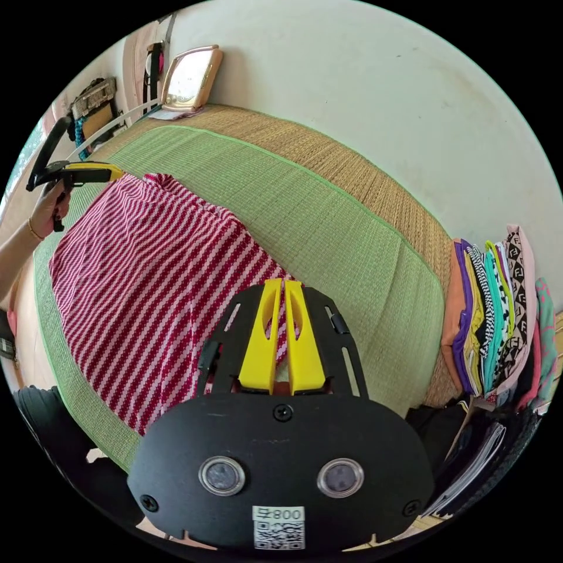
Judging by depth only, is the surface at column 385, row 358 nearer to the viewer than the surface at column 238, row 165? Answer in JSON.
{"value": true}
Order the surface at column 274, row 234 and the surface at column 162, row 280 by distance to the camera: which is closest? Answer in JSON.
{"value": "surface at column 162, row 280"}
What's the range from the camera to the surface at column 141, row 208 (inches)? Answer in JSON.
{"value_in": 7.2}
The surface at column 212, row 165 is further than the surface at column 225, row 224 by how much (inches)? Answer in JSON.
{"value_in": 2.2}
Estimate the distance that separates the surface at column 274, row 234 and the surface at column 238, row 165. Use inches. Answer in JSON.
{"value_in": 6.7}
